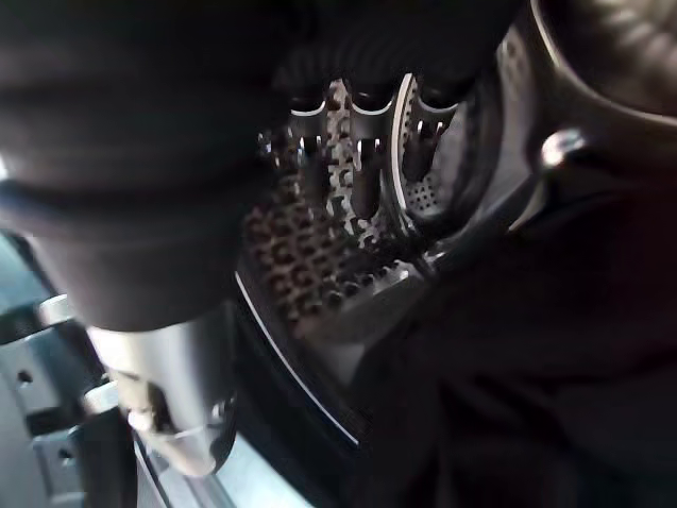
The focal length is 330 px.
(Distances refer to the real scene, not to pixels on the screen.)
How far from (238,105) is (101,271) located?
0.124ft

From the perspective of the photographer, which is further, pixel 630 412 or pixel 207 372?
pixel 630 412

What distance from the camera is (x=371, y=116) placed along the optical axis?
0.423 ft

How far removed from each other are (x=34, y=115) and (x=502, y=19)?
8.4 centimetres

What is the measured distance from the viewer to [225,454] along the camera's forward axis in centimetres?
9.1

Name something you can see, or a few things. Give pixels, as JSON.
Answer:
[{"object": "perforated steel washer drum", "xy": [350, 243]}]

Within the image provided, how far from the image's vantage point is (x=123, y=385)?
7.6 cm

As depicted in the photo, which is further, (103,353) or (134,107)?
(103,353)

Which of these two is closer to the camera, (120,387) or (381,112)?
(120,387)

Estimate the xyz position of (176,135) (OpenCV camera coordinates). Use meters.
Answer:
(-0.024, -0.017, 0.049)

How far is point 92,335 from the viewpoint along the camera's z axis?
7.1 cm

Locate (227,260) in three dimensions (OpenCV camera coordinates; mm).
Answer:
(-23, 1, 70)

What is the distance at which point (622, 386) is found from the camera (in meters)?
0.12

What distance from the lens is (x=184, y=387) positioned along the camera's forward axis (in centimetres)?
7.7

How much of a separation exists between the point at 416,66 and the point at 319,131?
3.29 inches

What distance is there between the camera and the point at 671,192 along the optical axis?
0.555 feet

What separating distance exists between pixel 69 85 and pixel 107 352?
5.5 cm

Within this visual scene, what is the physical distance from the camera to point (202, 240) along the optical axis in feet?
0.20
